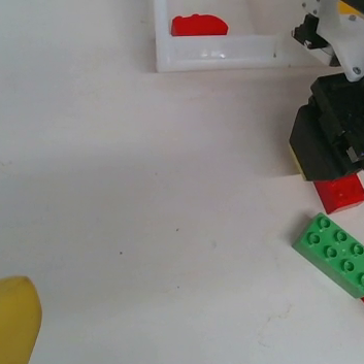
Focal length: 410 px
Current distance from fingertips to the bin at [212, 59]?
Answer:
27.4 centimetres
